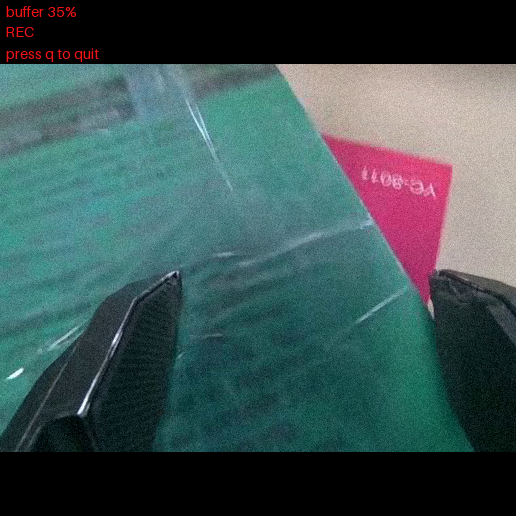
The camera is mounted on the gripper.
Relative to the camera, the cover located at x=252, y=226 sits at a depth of 12 cm.
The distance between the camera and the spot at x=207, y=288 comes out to 11 cm.
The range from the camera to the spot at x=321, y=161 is 13 cm.
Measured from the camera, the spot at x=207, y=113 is 14 cm away.
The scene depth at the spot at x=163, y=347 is 9 cm.
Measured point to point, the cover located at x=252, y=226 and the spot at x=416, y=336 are 5 cm apart.
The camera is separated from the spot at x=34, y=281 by 11 cm.
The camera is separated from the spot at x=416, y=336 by 10 cm.
